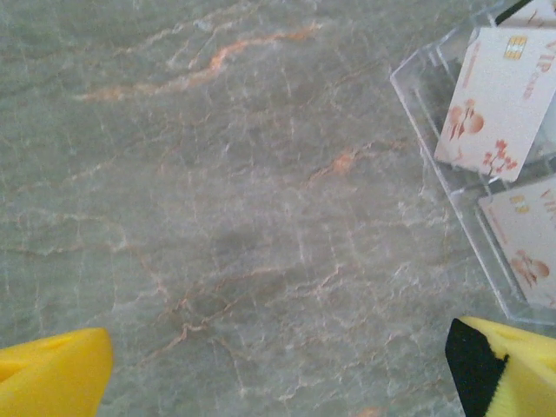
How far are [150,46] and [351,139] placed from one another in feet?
0.506

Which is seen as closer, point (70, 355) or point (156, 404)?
point (70, 355)

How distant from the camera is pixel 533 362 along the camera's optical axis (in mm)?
65

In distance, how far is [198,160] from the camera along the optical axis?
0.229m

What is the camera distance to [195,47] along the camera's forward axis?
0.783 feet

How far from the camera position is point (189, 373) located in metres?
0.212

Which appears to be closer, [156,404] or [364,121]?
[156,404]

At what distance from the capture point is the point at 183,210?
22.4 cm

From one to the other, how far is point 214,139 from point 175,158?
2.9 centimetres

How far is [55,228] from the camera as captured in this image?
0.698 ft

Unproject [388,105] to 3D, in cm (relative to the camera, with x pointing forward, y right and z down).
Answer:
(25.1, 8.5, -7.7)

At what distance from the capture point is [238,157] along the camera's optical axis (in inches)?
9.16

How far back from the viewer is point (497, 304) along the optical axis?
243 mm

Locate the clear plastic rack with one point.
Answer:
(434,130)

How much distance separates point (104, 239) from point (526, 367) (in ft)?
0.712

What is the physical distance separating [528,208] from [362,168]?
10.8 cm

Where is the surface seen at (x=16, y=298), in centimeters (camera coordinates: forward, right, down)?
(20.5, -15.6, 5.4)

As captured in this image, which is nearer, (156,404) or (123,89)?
(156,404)
